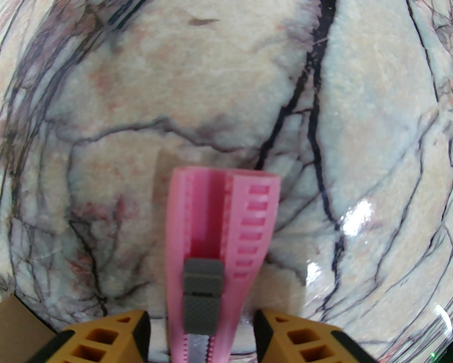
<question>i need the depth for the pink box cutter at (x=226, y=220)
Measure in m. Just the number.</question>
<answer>0.07</answer>
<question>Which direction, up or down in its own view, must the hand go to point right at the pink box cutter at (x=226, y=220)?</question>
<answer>up</answer>
